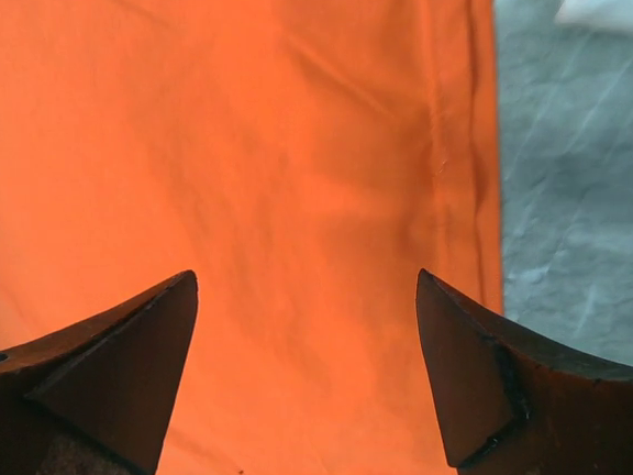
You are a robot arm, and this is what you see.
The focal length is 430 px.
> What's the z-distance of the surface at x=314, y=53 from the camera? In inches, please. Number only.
7.5
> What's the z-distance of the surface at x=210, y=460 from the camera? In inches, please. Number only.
13.1
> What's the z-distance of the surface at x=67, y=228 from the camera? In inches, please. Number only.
11.4
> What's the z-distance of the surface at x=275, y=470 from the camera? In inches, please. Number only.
12.3
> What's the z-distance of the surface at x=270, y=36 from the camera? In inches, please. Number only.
7.6
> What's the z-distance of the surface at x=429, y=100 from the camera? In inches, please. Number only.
7.2
